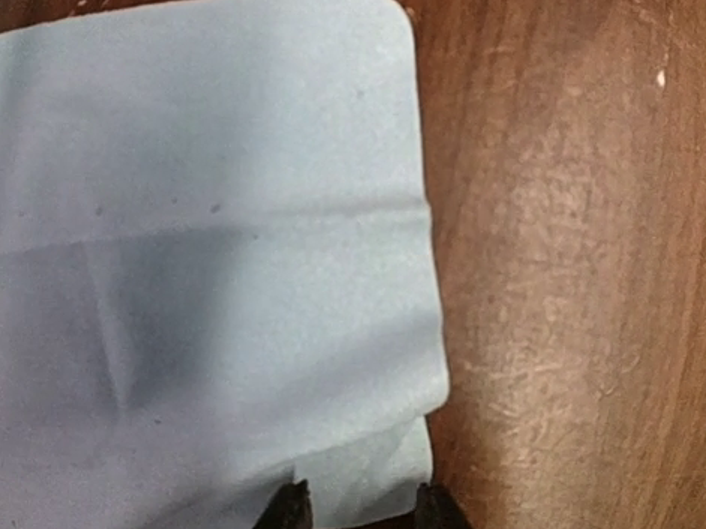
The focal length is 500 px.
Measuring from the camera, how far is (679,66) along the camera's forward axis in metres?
0.089

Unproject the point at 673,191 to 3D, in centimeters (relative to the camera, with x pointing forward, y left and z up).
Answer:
(9.1, -6.7, 1.5)

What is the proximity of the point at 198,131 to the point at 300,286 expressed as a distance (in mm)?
36

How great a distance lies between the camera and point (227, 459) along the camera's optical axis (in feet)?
0.313

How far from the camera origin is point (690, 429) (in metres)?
0.094

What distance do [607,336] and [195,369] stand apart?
0.083 meters

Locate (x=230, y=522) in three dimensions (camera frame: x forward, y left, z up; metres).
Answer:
(0.097, 0.026, -0.056)

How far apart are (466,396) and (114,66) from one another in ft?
0.323

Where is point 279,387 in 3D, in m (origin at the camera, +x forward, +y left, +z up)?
(0.095, 0.014, -0.024)

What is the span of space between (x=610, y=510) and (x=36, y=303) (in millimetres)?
136

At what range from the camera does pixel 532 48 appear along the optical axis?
0.090 metres

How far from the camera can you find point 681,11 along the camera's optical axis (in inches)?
3.47

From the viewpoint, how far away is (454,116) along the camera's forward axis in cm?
9.1

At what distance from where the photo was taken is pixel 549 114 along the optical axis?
91mm

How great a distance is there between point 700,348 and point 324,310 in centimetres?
8.3

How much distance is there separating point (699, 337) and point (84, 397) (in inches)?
5.30

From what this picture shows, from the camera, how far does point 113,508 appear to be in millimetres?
97

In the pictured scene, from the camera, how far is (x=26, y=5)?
9.2 centimetres
